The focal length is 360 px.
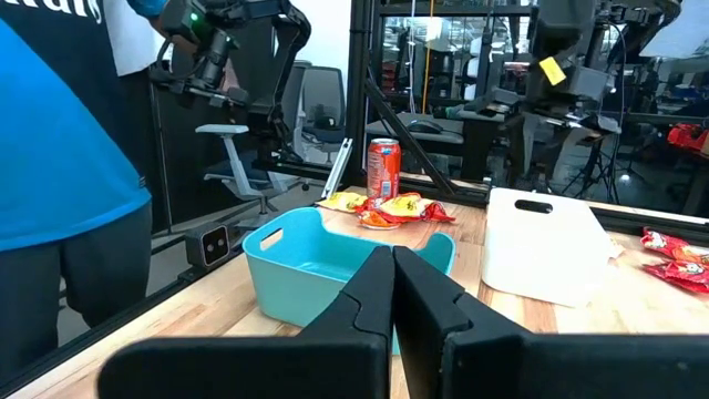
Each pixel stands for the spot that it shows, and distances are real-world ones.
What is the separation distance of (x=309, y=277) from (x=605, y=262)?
1.054 feet

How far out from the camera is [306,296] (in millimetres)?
334

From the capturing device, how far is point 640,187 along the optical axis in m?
3.133

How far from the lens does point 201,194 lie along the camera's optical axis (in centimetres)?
245.3

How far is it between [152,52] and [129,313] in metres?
1.959

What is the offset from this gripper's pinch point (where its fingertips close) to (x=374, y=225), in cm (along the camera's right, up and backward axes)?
(1.2, -2.5, -49.3)

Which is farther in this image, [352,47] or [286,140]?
[286,140]

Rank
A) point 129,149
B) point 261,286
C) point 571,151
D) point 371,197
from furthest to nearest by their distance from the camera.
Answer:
point 129,149, point 371,197, point 571,151, point 261,286

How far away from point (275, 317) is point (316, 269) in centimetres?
10.3

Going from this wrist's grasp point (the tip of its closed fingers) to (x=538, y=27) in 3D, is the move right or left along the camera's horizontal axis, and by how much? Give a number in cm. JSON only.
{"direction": "right", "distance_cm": 20.7}

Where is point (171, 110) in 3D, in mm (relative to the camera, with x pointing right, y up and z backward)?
(-1114, 523, -2092)

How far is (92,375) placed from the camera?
0.972 feet

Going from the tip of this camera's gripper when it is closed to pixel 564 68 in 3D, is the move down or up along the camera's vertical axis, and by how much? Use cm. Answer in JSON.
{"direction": "up", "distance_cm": 18.9}

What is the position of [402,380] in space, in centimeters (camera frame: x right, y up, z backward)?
(3.6, -15.5, -30.7)

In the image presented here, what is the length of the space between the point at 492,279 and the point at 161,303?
0.388 m

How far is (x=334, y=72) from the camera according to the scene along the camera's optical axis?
346.7 cm

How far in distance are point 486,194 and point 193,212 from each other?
2213 millimetres

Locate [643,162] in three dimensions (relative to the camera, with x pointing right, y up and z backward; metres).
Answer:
(2.448, 0.323, -3.093)

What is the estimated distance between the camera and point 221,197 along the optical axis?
102.37 inches

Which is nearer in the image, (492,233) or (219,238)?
(492,233)

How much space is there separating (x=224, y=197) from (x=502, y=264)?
2.479 m

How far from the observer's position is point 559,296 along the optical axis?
422 mm

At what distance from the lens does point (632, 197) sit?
3.172m

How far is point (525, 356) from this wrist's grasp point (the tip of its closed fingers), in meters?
0.074

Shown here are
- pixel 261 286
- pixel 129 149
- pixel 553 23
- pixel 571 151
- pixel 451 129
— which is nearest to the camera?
pixel 261 286

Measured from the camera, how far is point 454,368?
0.054 meters

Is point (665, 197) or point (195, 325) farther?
point (665, 197)
